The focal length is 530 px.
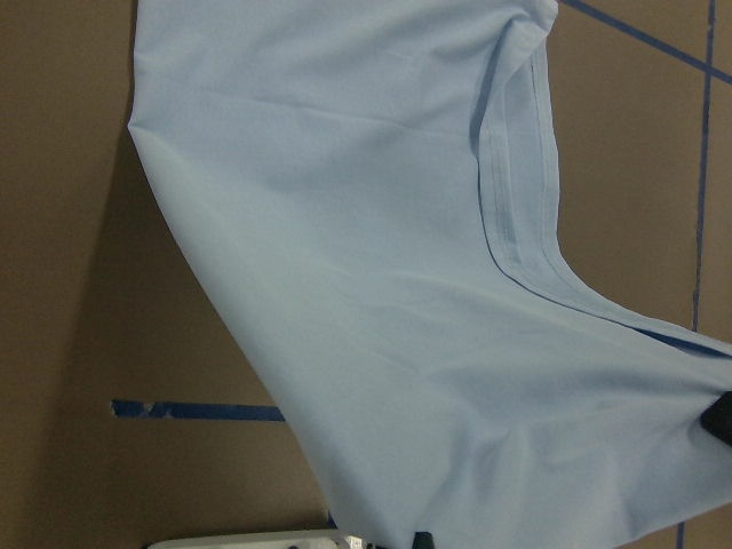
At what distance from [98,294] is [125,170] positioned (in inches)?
3.10

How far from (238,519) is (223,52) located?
31.2 centimetres

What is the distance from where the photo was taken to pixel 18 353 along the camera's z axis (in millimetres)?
309

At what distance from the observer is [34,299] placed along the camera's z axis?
1.023 ft

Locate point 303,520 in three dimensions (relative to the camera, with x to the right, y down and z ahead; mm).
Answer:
(-44, 169, 370)

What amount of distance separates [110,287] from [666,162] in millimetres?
543

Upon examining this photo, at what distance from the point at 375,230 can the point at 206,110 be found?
0.468ft

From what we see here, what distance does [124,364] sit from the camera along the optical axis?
0.332 meters

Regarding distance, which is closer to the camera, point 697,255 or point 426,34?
point 426,34

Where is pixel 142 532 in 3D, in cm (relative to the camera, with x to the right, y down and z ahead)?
(-13.9, 15.8, 32.9)

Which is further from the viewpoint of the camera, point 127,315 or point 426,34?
point 426,34

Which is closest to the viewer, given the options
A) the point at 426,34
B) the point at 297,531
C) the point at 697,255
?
the point at 297,531

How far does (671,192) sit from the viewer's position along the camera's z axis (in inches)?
22.16

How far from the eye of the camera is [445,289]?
40.3 centimetres

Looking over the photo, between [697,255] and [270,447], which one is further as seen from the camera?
[697,255]

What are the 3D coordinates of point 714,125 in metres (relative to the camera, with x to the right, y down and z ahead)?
(0.392, -0.172, 0.597)

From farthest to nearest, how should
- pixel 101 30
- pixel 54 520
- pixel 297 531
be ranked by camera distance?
pixel 297 531
pixel 101 30
pixel 54 520

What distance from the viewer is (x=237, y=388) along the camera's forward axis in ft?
1.171

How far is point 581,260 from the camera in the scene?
0.500 m

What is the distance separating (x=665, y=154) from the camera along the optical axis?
1.835ft

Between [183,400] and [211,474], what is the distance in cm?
5.2

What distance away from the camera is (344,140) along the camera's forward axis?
38.8cm

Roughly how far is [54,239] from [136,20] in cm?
14.9
